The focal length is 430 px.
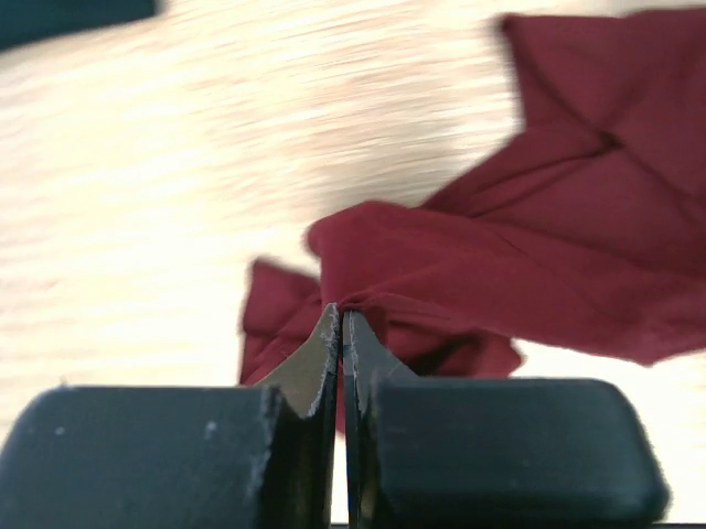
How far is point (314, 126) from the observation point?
332 mm

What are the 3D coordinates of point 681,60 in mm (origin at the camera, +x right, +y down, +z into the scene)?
(209, -133, 274)

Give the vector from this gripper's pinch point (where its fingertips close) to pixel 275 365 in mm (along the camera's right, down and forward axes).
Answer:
(-61, 62, 203)

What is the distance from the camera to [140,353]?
15.44 inches

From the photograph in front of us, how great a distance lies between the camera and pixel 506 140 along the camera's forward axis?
1.016 feet

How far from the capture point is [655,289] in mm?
290

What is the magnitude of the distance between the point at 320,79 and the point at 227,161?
0.098 m

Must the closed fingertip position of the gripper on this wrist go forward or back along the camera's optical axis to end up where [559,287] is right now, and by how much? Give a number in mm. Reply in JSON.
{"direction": "forward", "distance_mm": 143}

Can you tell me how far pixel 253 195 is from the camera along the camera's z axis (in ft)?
1.147

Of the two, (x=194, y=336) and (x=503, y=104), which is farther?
(x=194, y=336)

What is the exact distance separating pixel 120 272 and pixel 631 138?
414 mm

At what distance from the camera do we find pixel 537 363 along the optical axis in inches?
13.07

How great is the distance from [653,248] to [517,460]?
0.329 m

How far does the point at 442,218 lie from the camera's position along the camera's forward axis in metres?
0.291

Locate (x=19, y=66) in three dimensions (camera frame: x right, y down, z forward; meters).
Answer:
(-0.287, -0.172, 0.368)

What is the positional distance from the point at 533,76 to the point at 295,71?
6.79 inches

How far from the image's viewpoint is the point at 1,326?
1.357 ft

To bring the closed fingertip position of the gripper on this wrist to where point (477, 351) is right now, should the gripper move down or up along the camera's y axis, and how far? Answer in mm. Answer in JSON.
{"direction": "down", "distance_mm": 41}

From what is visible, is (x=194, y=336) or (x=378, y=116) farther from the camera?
(x=194, y=336)

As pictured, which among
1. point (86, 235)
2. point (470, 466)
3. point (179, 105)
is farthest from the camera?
point (86, 235)

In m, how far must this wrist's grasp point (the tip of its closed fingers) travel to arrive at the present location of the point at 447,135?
0.215

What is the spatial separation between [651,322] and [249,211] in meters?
0.305

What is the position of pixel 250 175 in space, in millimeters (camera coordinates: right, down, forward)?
(-83, -73, 347)

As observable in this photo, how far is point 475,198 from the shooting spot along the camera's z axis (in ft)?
1.031

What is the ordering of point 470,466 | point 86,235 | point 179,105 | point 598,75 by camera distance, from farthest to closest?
point 86,235 > point 179,105 > point 598,75 > point 470,466
